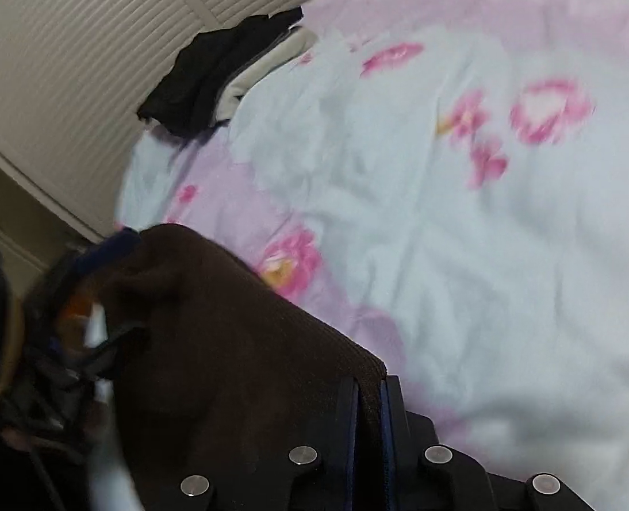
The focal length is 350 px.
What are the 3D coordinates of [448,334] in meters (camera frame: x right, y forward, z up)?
(0.073, 0.182, -0.043)

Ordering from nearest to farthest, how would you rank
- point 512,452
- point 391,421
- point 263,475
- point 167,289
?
point 263,475
point 391,421
point 512,452
point 167,289

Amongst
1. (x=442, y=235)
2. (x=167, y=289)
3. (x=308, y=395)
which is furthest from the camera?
(x=167, y=289)

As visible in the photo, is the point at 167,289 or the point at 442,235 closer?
the point at 442,235

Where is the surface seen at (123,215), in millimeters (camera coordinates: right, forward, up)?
(-430, 709, 97)

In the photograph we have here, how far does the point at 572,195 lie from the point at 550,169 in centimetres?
2.3

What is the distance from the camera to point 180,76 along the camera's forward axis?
598 mm

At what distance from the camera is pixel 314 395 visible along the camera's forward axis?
17.2 cm

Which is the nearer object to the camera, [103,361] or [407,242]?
[103,361]

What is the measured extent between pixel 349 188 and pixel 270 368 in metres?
0.158

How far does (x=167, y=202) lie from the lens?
0.512m

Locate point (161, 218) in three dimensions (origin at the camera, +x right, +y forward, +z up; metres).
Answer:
(-0.221, 0.477, 0.056)

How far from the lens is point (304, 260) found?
289 millimetres

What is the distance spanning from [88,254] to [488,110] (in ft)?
1.022

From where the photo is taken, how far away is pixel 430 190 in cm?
23.4

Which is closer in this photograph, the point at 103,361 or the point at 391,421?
the point at 391,421

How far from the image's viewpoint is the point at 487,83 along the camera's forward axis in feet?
0.791

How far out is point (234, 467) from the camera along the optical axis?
0.630 feet

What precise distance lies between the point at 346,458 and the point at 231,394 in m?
0.169

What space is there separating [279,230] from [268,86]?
348 millimetres

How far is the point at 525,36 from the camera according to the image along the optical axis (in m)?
0.254

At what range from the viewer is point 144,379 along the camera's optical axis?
269 mm

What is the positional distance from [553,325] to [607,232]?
56mm
